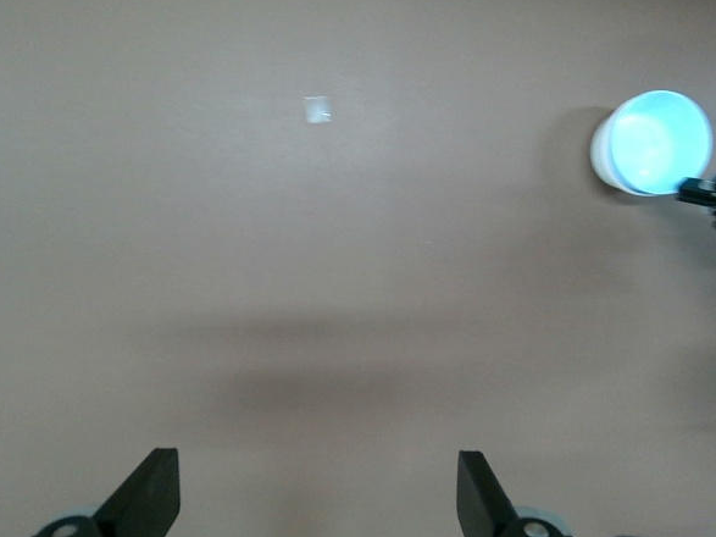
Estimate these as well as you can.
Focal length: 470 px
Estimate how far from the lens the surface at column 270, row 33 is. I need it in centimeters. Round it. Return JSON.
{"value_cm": 55}
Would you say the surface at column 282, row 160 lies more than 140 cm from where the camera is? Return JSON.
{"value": false}
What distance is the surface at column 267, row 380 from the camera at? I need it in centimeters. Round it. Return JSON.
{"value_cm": 61}
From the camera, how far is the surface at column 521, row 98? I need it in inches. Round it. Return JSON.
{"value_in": 23}
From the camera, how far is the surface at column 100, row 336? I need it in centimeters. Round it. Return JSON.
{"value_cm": 58}
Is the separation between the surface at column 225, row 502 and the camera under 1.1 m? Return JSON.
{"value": true}
